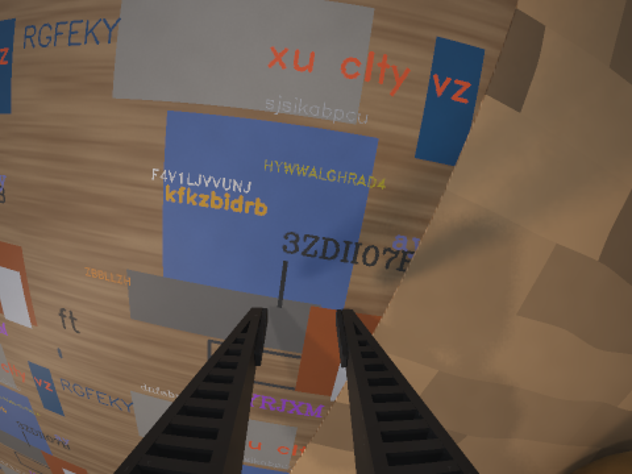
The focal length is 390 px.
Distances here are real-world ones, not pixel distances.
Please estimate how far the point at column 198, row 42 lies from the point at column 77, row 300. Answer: approx 11.6 centimeters
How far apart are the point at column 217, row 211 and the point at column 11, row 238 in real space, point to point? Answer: The distance is about 10.2 centimeters.
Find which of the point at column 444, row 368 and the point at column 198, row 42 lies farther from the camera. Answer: That's the point at column 444, row 368.
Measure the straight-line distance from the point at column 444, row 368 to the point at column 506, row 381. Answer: My estimate is 3.2 centimeters.
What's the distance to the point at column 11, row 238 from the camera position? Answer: It's roughly 13.5 centimeters from the lens.
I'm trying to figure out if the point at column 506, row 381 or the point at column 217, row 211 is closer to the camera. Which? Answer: Closer: the point at column 217, row 211
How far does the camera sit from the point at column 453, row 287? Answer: The point at column 453, row 287 sits about 13.1 centimeters away.
